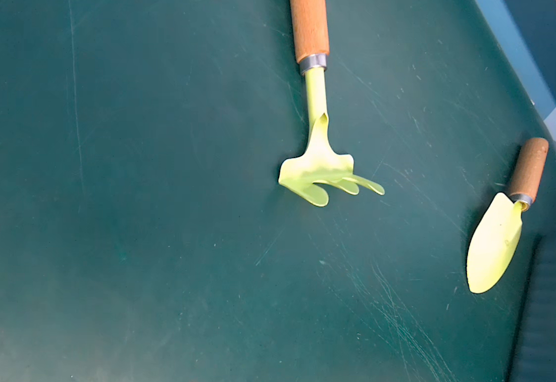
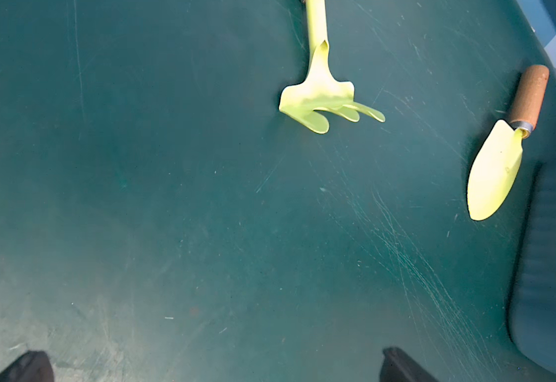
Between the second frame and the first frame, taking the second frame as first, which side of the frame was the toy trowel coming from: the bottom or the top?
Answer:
the top
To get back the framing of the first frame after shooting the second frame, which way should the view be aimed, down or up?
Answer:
up
